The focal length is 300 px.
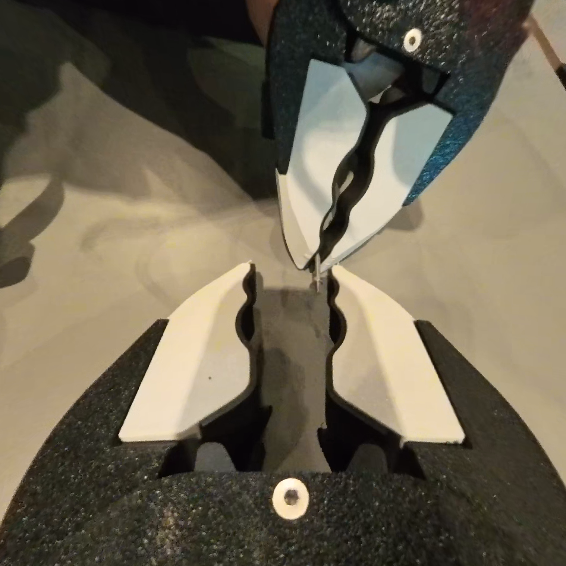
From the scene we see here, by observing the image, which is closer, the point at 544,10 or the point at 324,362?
the point at 324,362

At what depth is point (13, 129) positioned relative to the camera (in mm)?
173

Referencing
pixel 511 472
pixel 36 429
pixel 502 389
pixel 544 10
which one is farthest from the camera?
pixel 544 10

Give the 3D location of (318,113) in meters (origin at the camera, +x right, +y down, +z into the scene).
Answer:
(0.014, -0.063, 0.115)

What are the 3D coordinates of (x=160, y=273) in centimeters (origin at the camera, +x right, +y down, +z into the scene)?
(-6.1, -0.4, 15.4)

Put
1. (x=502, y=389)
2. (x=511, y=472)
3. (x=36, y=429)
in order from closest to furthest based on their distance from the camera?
(x=511, y=472), (x=36, y=429), (x=502, y=389)

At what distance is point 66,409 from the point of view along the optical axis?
0.403 feet

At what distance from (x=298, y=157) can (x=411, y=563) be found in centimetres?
12.3

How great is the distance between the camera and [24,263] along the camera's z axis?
0.144 m

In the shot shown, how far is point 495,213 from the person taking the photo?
22.2 cm

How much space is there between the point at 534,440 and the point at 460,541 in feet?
0.099

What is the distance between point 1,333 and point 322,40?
6.67 inches

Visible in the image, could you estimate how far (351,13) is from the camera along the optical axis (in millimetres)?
97

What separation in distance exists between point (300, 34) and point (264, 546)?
0.437ft

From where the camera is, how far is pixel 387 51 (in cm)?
11.1

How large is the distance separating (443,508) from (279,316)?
11.6 cm

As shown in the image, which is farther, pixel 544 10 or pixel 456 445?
pixel 544 10

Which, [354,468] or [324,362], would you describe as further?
[324,362]

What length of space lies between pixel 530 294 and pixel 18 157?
0.317 meters

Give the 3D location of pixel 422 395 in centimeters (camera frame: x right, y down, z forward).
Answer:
(3.3, 2.6, 6.8)

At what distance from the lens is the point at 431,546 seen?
0.136 feet

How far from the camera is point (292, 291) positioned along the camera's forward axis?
0.164 m

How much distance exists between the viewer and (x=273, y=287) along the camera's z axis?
0.163 m
